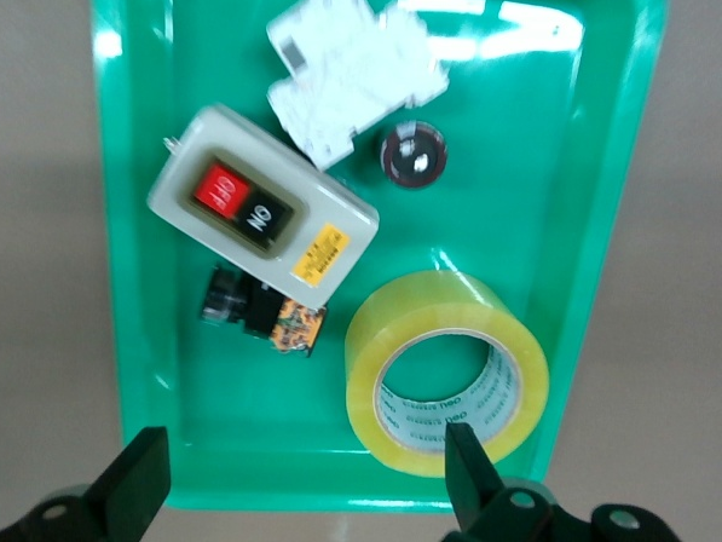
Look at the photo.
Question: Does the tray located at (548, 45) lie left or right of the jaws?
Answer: It's right for the tray.

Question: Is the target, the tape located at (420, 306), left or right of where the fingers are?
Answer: Should be right.

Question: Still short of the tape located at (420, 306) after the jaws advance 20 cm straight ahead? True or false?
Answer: false

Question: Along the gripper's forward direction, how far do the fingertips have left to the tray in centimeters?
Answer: Looks like 9.3 cm.

